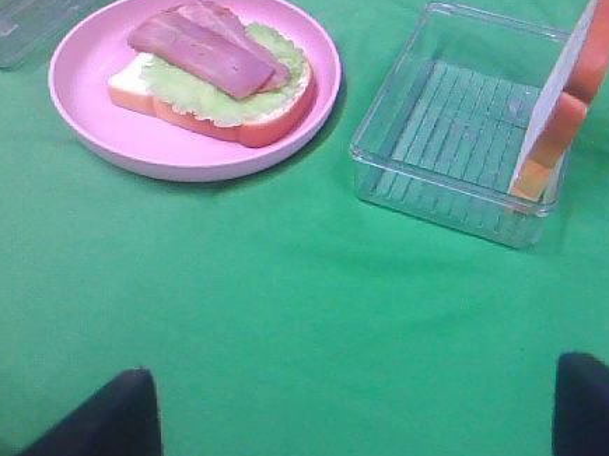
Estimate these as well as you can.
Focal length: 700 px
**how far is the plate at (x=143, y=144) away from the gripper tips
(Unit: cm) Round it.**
40 cm

